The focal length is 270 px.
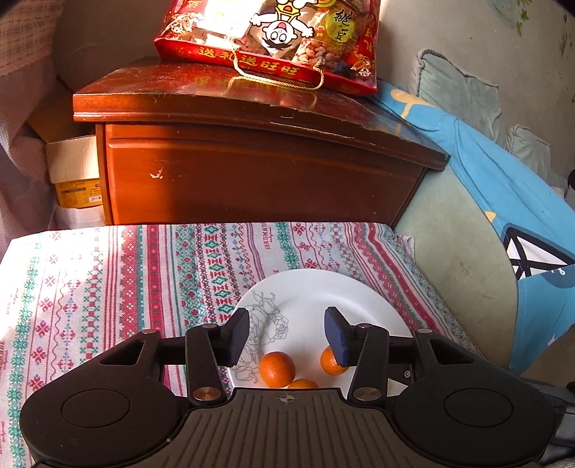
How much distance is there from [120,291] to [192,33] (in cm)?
39.1

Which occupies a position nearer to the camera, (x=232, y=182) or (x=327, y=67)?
(x=232, y=182)

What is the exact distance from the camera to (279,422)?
0.049 meters

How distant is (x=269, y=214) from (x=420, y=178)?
0.817 ft

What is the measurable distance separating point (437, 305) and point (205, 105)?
371mm

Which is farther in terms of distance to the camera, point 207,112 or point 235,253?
point 235,253

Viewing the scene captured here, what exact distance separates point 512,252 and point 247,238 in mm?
339

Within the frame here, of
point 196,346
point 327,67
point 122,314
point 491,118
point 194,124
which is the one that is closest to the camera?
point 196,346

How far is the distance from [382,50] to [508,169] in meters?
0.509

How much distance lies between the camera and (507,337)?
9.81 inches

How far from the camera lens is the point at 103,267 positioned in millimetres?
243

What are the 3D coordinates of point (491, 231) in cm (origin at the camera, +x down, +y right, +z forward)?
(-0.8, 27.2, 29.1)

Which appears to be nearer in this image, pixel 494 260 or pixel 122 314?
pixel 122 314

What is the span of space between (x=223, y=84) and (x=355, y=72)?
0.869 ft

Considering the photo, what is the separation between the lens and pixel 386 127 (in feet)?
1.099

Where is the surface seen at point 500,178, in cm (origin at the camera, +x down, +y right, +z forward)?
(-7.7, 28.0, 27.6)

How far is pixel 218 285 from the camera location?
0.272m

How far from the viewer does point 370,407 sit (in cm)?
5.4

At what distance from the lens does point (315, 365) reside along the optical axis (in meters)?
0.233

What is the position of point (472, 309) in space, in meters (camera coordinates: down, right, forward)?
(0.103, 0.261, 0.311)

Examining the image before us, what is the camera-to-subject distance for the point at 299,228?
367 mm

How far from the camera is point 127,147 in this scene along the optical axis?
0.244 meters

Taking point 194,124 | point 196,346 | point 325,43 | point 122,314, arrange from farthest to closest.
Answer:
1. point 325,43
2. point 194,124
3. point 122,314
4. point 196,346
